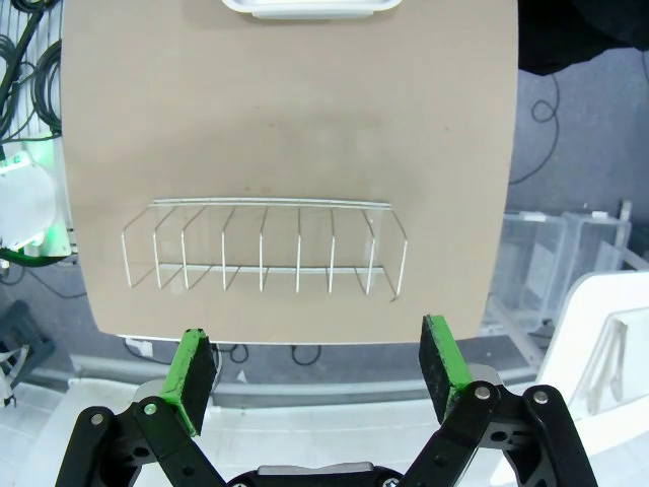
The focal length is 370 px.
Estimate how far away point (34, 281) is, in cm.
148.6
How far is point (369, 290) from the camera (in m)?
0.483
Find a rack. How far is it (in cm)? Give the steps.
Location: (305, 237)
Endpoints: (262, 292), (266, 197)
Size in pixels = sqrt((266 - 262)**2 + (292 - 197)**2) = 95 px
Actual size ~ 12.5 cm
Depth = focal length * actual size / size in pixels = 370 * 12.5 / 95 = 48.7 cm
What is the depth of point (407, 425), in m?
1.528
